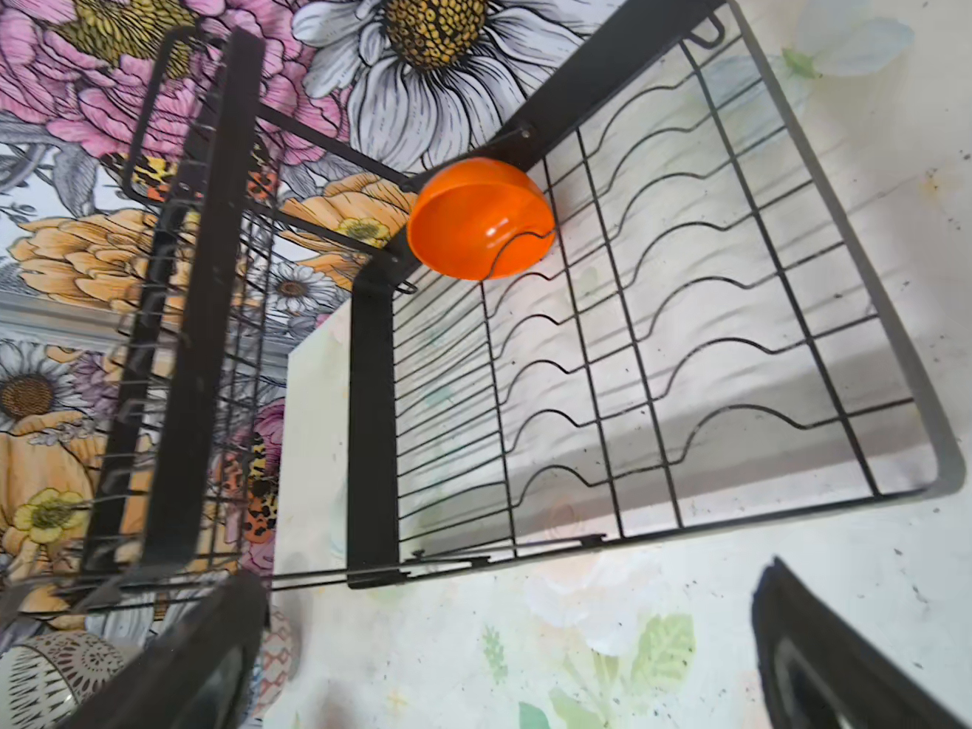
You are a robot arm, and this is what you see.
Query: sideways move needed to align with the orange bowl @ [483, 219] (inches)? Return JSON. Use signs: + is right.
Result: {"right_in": -0.5}
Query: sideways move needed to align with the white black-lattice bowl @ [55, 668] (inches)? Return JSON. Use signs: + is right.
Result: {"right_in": -11.7}
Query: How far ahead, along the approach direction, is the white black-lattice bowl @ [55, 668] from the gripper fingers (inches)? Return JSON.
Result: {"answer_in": 5.3}
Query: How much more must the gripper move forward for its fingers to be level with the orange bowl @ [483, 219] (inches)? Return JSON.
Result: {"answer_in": 13.0}
